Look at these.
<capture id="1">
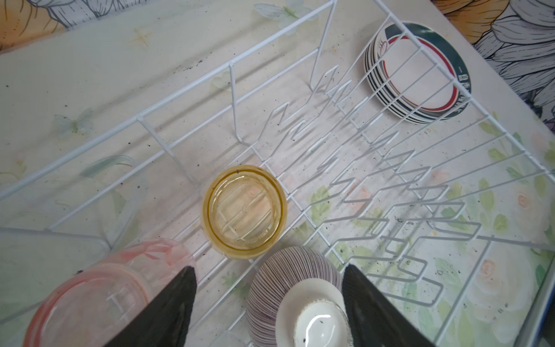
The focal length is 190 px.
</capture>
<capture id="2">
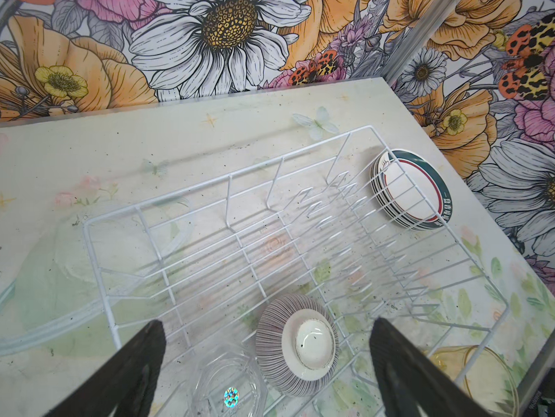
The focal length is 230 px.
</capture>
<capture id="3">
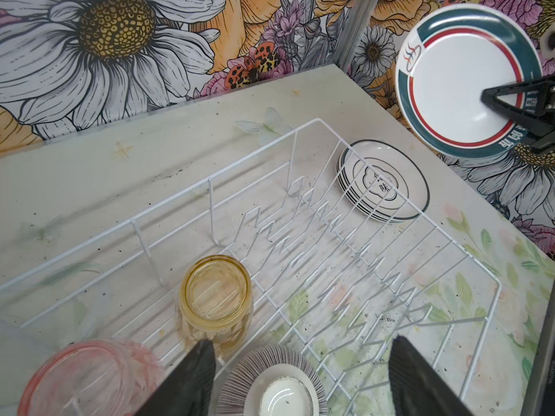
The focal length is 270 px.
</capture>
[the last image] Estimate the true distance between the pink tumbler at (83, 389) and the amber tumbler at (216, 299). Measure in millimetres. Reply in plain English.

Close to 98 millimeters.

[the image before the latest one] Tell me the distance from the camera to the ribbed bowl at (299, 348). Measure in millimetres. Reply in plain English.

Estimated at 271 millimeters.

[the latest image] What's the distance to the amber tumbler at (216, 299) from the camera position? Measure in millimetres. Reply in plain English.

244 millimeters or so.

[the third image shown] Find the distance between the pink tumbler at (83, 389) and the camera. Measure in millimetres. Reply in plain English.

Somewhere near 197 millimeters.

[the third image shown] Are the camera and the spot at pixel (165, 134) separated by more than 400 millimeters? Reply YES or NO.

YES

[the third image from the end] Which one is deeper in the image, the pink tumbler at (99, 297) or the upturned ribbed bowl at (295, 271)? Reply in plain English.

The upturned ribbed bowl sits farther back.

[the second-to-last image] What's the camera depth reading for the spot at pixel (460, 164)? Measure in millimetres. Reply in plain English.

Roughly 691 millimeters.

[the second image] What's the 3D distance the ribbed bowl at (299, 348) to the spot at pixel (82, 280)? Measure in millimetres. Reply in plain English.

Best guess: 286 millimeters.

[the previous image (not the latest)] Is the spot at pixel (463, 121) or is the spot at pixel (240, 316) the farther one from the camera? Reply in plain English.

The spot at pixel (463, 121) is deeper.

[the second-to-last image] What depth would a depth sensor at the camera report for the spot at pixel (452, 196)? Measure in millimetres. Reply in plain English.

It's roughly 595 millimeters from the lens.

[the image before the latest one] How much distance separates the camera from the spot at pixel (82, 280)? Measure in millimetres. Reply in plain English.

About 297 millimeters from the camera.

